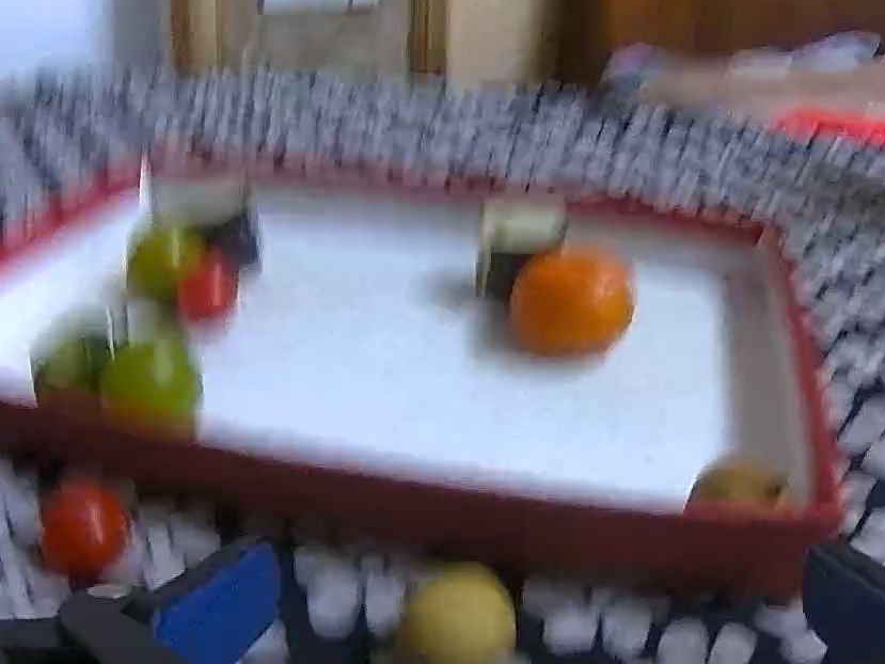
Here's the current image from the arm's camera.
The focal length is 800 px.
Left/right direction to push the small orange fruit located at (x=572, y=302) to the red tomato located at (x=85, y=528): left.
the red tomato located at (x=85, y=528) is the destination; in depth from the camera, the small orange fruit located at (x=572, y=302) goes closer
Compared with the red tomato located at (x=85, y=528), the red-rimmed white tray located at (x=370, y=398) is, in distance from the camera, farther.
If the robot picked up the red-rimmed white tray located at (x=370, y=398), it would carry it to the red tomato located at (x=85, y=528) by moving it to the left in the frame.
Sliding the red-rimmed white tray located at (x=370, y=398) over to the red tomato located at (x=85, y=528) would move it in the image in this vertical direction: down.
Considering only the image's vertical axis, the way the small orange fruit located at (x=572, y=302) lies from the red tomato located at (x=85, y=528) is up.
